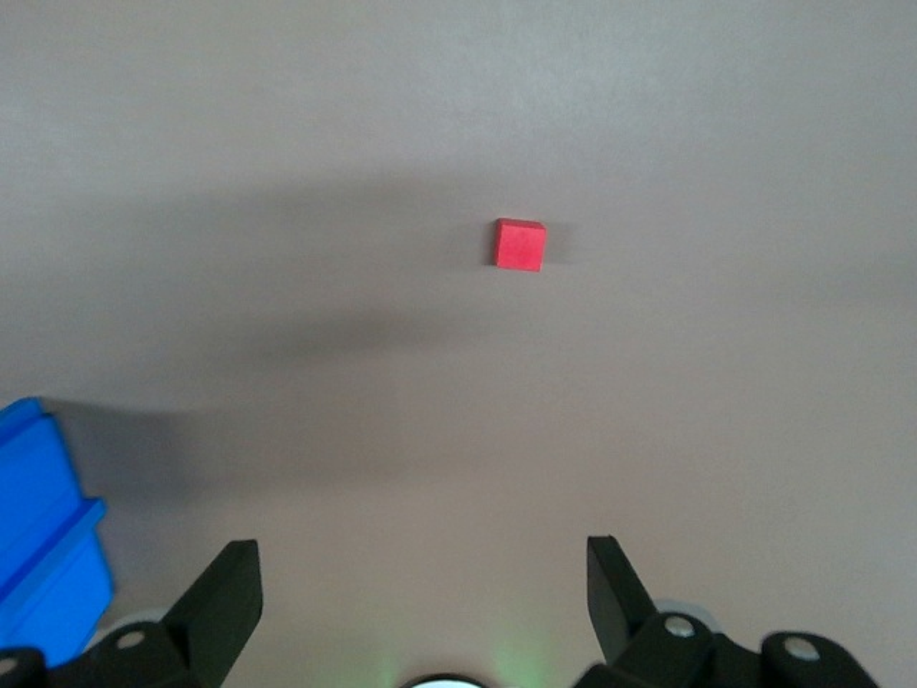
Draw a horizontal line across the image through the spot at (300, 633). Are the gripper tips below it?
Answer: no
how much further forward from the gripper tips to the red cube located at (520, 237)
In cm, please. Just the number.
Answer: 29.1
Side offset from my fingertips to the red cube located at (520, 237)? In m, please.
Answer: 0.060 to the right
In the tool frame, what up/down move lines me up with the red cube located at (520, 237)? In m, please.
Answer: 0.113 up
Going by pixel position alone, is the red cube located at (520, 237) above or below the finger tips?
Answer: above
